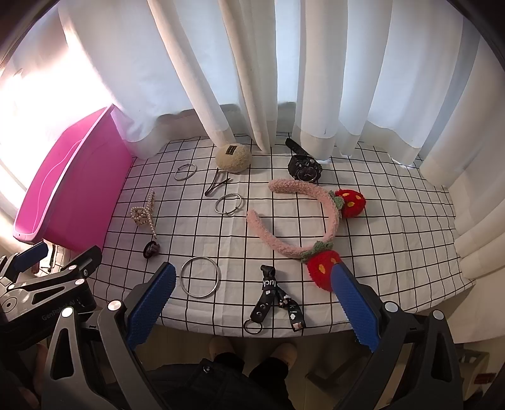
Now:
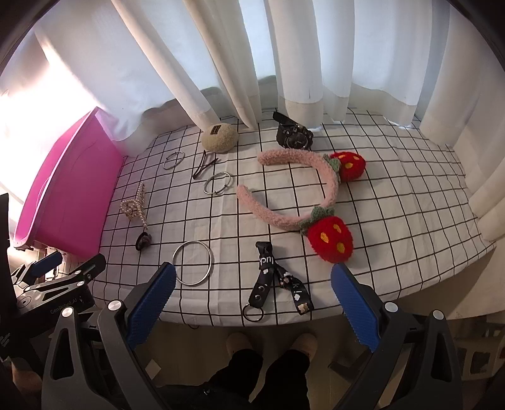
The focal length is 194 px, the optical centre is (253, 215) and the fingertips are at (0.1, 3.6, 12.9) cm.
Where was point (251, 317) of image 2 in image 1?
[251, 330]
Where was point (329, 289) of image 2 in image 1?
[320, 311]
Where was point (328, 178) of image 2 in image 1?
[331, 214]
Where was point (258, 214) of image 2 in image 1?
[265, 240]
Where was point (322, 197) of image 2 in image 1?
[323, 230]
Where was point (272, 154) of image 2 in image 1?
[283, 183]
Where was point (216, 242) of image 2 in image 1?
[223, 260]
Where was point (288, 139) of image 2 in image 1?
[299, 171]
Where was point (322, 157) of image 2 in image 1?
[328, 193]
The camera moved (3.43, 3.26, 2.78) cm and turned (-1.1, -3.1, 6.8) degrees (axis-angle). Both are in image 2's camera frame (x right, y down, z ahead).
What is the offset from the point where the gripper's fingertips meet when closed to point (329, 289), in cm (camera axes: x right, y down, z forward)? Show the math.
Match in image 1: (320, 311)
Lens distortion: too large to triangulate
Depth ≈ 23.5 cm
Right of the camera ≈ 10.3 cm
Down from the camera ≈ 10.1 cm
From the fingertips = (right, down, depth) - fingertips = (10.3, 10.1, 23.5) - (0.1, 3.6, 12.9) = (10.2, 6.5, 10.6) cm
Between the fingers? no
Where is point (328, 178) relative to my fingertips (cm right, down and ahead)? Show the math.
Match in image 1: (331, 214)
Lens distortion: too large to triangulate
Depth ≈ 28.3 cm
Right of the camera ≈ 11.7 cm
Down from the camera ≈ -5.6 cm
From the fingertips = (right, down, depth) - fingertips = (11.7, -5.6, 28.3) - (0.1, 3.6, 12.9) = (11.6, -9.2, 15.4) cm
Between the fingers? no
